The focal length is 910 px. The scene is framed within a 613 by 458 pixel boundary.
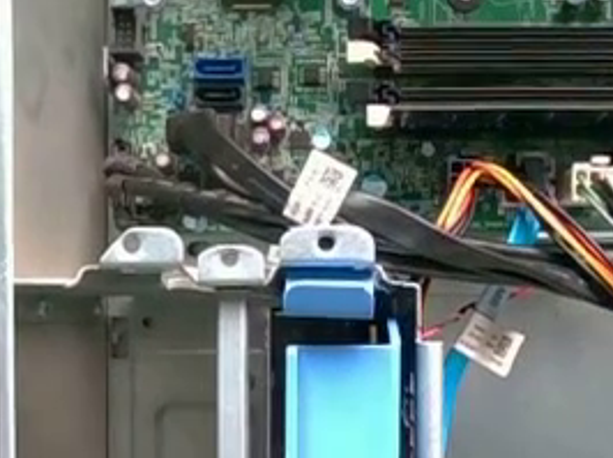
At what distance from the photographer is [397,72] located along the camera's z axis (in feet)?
0.993

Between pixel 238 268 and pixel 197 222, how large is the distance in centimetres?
13.9

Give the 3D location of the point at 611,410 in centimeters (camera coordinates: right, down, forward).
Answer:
(11.0, 6.5, 31.9)

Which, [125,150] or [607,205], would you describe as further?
[125,150]

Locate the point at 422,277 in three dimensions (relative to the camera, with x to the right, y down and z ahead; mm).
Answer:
(33, 14, 259)

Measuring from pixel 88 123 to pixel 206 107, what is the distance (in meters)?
0.039

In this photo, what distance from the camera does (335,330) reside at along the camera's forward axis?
0.171 metres

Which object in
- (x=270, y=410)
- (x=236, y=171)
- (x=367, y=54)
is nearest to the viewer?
(x=270, y=410)

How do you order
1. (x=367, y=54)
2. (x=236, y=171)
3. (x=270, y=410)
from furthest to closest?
1. (x=367, y=54)
2. (x=236, y=171)
3. (x=270, y=410)

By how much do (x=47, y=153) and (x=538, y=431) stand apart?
19.2 centimetres

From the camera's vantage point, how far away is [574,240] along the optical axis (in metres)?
0.255

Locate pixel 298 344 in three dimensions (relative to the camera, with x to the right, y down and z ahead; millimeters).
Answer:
(-1, 22, 170)

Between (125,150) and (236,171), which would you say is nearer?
(236,171)

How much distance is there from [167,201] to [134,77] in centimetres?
6.6

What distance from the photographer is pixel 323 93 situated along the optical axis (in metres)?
0.313

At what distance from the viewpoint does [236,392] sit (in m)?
0.170

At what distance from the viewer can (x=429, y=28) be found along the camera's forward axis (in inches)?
12.07

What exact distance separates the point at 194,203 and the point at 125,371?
91mm

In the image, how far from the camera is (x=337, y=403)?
0.166 metres

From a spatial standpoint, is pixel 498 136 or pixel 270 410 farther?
pixel 498 136

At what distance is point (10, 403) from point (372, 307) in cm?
6.6

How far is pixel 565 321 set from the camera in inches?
12.68

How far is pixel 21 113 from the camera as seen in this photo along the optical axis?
23.5 cm
